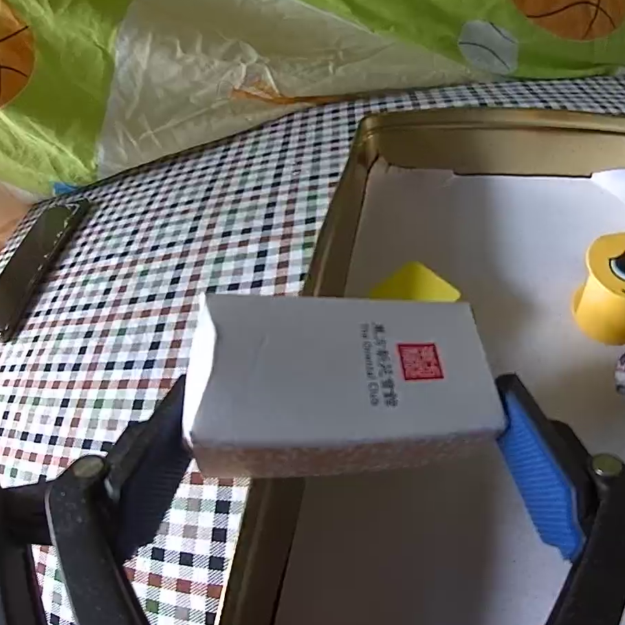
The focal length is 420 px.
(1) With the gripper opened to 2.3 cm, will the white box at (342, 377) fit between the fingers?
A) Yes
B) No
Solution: B
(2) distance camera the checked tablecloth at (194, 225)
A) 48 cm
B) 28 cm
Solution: B
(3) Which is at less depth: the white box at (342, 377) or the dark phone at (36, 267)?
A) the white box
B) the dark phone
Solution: A
